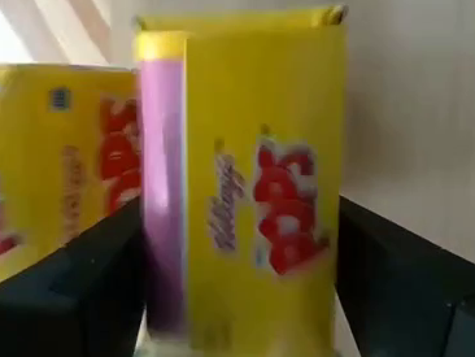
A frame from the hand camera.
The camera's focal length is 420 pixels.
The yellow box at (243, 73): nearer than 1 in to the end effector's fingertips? no
